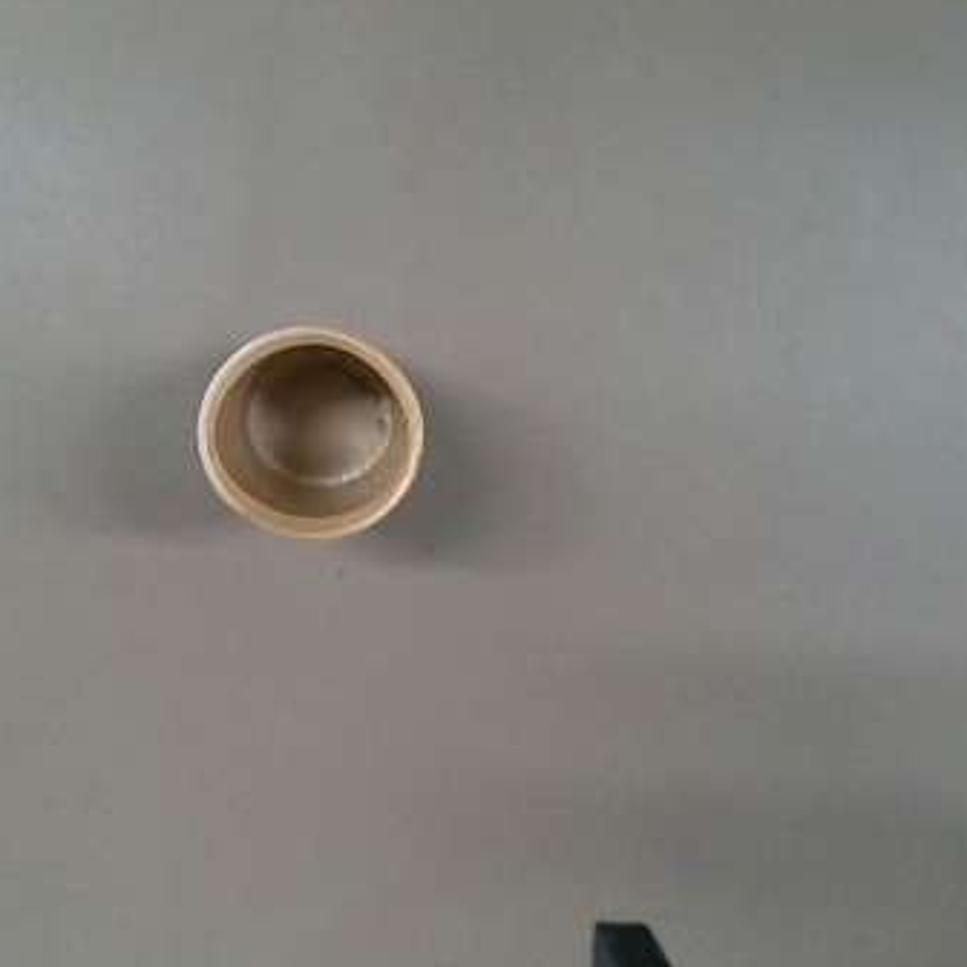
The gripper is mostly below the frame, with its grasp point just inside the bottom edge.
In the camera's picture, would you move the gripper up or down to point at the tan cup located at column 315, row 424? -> up
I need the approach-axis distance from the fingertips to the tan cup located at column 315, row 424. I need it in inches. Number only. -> 14.6
